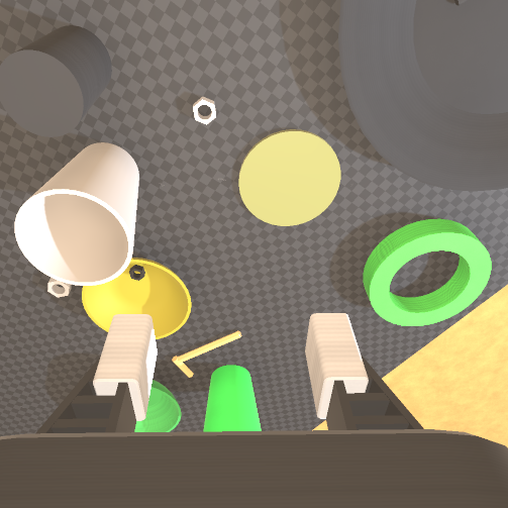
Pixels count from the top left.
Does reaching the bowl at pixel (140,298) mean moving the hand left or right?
Left.
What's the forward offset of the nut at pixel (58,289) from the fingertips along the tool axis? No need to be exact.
0.24 metres.
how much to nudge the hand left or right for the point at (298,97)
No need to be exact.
Right by 0.05 metres.
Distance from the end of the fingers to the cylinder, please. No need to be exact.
0.19 metres.
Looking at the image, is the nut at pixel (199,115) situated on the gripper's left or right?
Left.
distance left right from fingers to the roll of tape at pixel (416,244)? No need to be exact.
Right by 0.16 metres.
